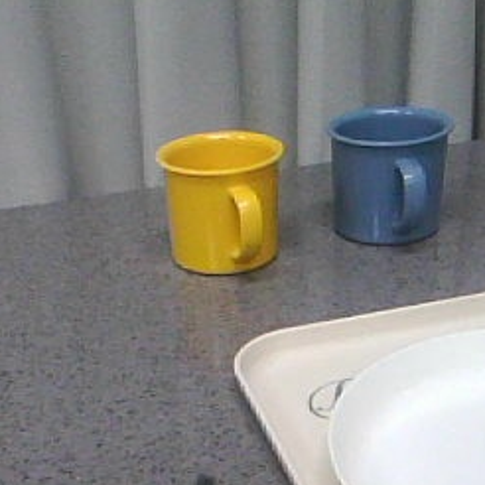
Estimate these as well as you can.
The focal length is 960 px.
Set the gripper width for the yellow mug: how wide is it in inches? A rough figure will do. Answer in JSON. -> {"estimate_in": 3}
